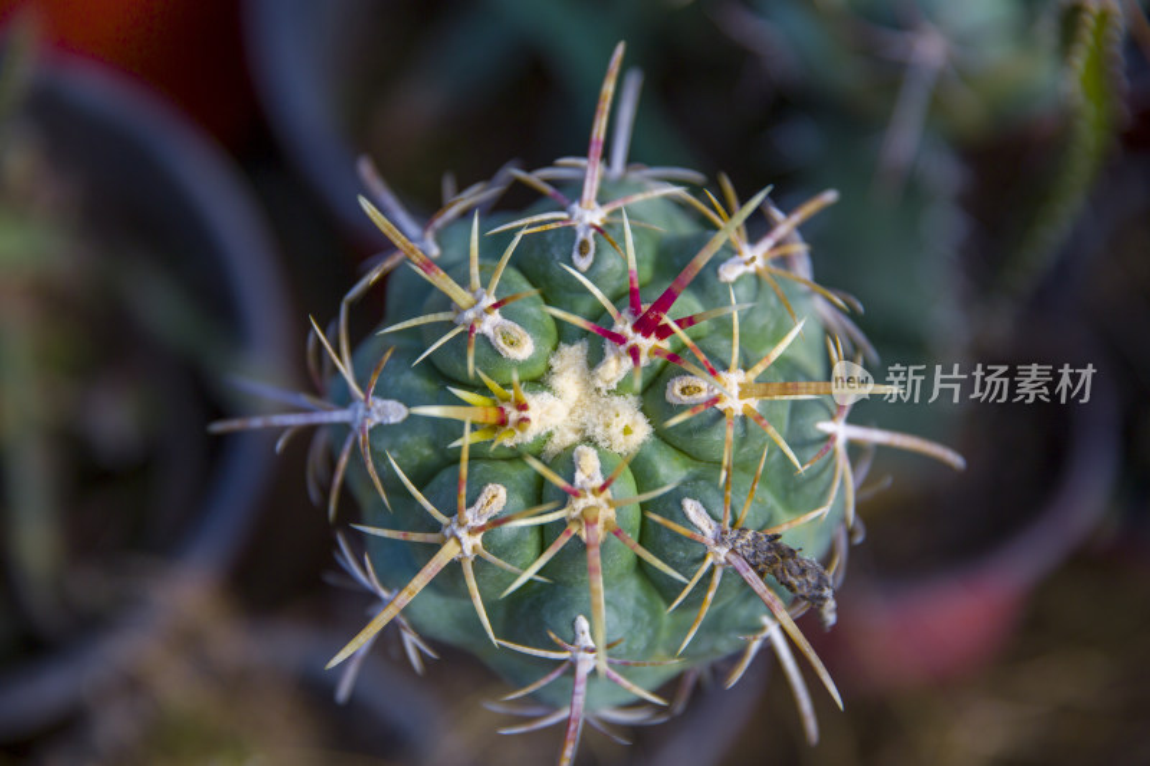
Question: Looking at this photo, what's the depth of the cactus crown at pixel (594,434)? [cm]
Answer: 20.0

Question: Looking at this photo, what's the depth of the dried brown flower remnant at pixel (787,568)? [cm]
Answer: 19.3

Question: Looking at this photo, what's the depth of point (477,513)? [cm]
Answer: 19.2

Question: Looking at this photo, what's the depth of point (569,345)? [cm]
Answer: 20.4

Question: Looking at this photo, what's the depth of point (1101,88)? [cm]
Answer: 27.3

